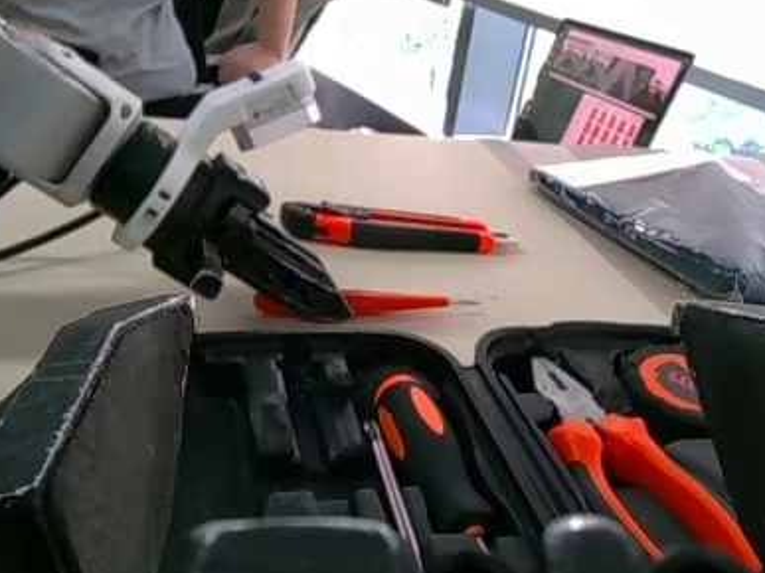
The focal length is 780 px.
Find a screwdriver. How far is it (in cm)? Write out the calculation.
Position in the image: (420, 439)
Opposite edges: (403, 470), (457, 440)
Span in pixels = √((457 − 403)² + (470 − 440)²) = 62 px
True span ≈ 2.4 cm
Distance = focal length × true span ÷ span in pixels = 780 × 2.4 ÷ 62 = 30.2 cm
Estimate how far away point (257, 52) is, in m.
1.32
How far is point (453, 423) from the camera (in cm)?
32.0
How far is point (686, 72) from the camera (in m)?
0.92
